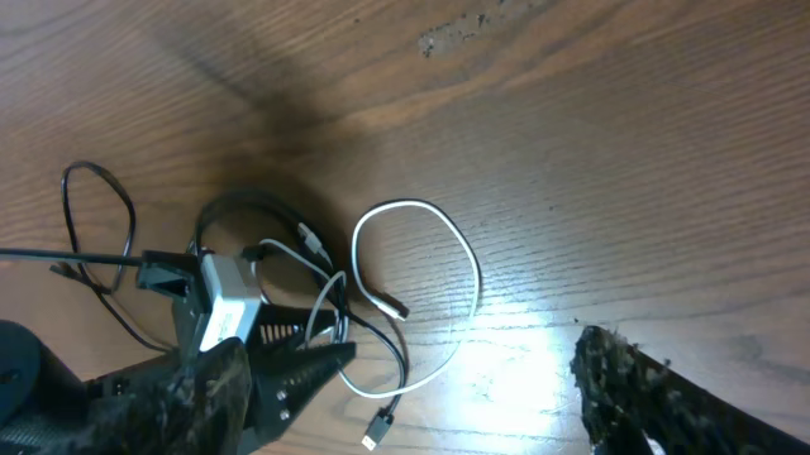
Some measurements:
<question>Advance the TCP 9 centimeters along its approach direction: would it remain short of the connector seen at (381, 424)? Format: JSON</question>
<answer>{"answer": true}</answer>
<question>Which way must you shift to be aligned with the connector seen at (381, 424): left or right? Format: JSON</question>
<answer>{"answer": "left"}</answer>
